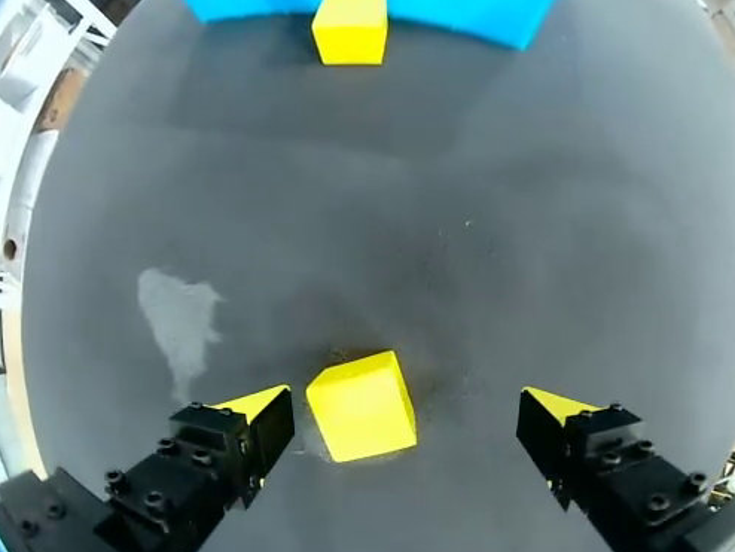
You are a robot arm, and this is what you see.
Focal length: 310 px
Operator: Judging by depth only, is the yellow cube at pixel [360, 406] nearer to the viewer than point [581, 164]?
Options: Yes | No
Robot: Yes
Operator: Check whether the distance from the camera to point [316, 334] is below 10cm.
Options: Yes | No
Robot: No
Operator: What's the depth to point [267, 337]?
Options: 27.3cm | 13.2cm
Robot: 13.2cm
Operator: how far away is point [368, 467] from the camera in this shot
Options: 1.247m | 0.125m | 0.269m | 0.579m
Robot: 0.125m
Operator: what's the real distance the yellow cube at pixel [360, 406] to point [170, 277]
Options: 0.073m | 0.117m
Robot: 0.117m
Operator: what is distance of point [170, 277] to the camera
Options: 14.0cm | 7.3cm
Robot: 14.0cm
